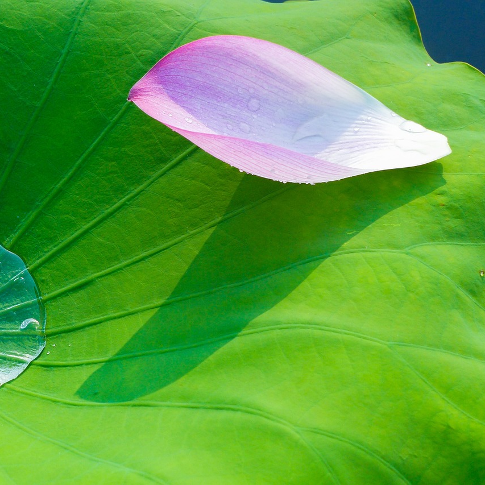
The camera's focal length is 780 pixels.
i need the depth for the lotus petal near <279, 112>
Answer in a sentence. I'd say 270 millimetres.
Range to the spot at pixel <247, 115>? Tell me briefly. Close to 267 millimetres.
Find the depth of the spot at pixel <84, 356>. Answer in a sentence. That's 277 millimetres.
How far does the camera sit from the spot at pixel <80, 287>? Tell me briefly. Estimated at 287 millimetres.
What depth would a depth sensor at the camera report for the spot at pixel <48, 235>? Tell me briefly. Depth: 292 millimetres.
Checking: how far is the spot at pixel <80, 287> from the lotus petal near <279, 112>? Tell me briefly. Approximately 96 millimetres.
